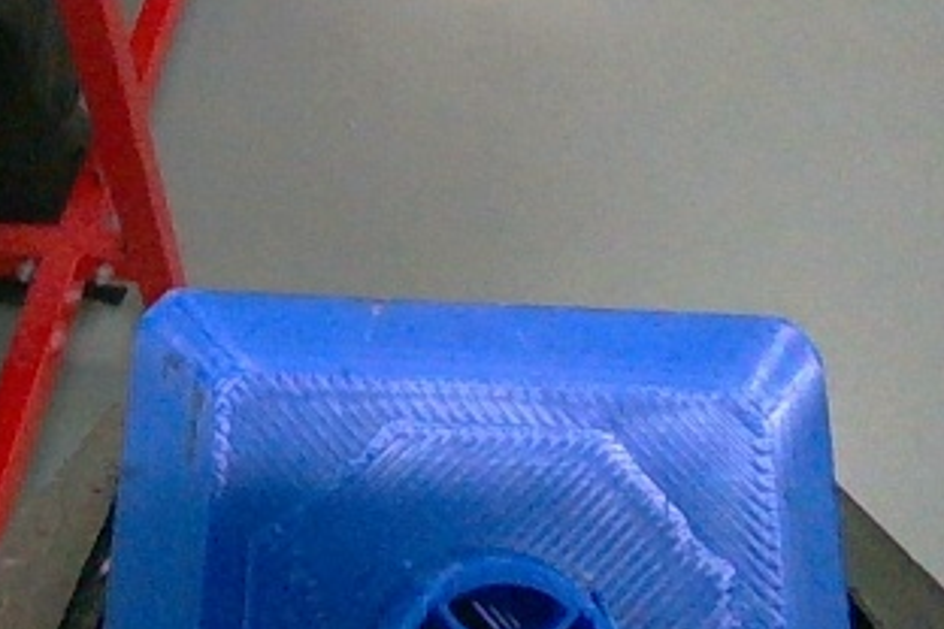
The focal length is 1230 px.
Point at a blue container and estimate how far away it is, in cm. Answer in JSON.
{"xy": [482, 573], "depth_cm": 6.6}
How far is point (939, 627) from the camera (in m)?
0.070
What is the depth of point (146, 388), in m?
0.074
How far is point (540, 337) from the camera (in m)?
0.071
